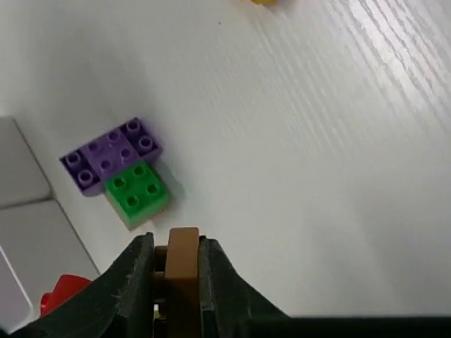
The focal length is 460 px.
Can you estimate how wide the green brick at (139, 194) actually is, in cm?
3.6 cm.
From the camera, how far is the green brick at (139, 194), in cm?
30.4 cm.
